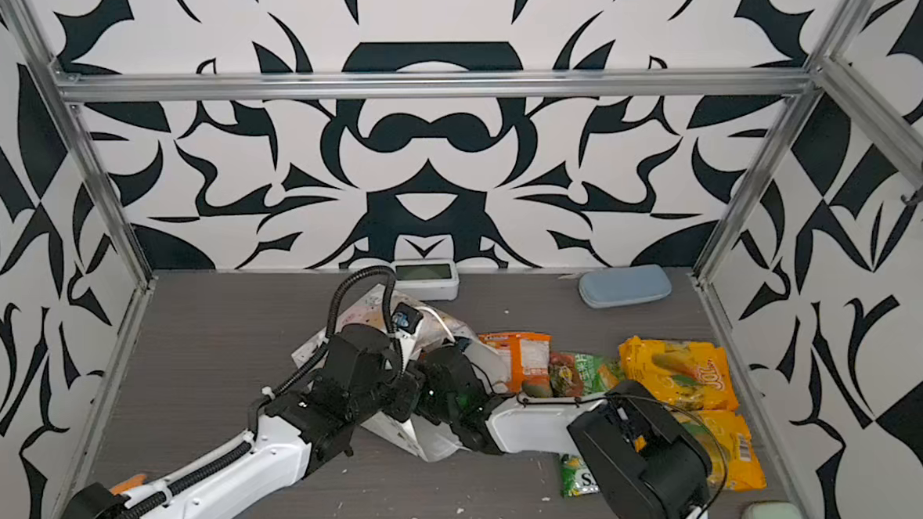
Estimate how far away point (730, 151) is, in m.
1.06
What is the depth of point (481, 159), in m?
1.08
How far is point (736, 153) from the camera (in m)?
1.06
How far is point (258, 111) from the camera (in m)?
1.00
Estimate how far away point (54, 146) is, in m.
1.00
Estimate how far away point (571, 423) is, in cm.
59.2
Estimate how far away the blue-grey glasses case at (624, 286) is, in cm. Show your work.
True size ≈ 18.6 cm
Endpoints: (578, 290), (670, 283)
Apparent size = √((670 - 578)² + (290 - 283)²) = 92 px
Focal length ≈ 590 px
Depth = focal length · true size / apparent size = 590 · 18.6 / 92 = 119.3 cm
